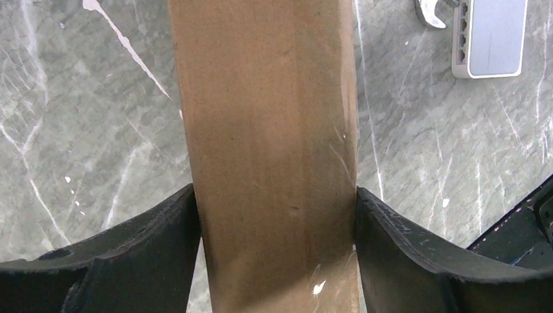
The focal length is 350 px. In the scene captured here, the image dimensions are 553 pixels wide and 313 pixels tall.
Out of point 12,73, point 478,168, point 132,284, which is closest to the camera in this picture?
point 132,284

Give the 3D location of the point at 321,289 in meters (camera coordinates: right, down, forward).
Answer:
(0.018, 0.052, 0.136)

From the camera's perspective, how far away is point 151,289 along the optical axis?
9.2 centimetres

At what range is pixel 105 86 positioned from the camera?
270 millimetres

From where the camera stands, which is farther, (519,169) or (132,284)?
(519,169)

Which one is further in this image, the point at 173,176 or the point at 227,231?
the point at 173,176

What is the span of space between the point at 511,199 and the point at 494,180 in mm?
42

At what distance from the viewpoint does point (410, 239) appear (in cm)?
8.7

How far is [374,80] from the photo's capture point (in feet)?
1.07

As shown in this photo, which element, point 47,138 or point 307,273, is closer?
point 307,273

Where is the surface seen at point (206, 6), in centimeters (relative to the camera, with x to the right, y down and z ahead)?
(-2.2, -4.7, 10.8)

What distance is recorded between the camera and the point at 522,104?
1.241 ft

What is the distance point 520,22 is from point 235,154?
1.170ft

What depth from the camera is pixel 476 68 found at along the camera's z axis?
32.6 centimetres

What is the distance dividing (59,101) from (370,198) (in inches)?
9.76

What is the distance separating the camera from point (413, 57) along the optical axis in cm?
33.0

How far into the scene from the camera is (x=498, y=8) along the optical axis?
1.042 ft

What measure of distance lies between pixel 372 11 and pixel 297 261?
26.1cm

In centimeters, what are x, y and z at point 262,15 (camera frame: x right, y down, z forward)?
(-0.4, -4.5, 11.0)

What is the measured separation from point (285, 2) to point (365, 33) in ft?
0.74

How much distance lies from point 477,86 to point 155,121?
32.4 cm

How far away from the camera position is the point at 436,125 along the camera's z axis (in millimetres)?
354

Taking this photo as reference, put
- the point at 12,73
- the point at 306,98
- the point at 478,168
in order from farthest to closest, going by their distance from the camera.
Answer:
1. the point at 478,168
2. the point at 12,73
3. the point at 306,98
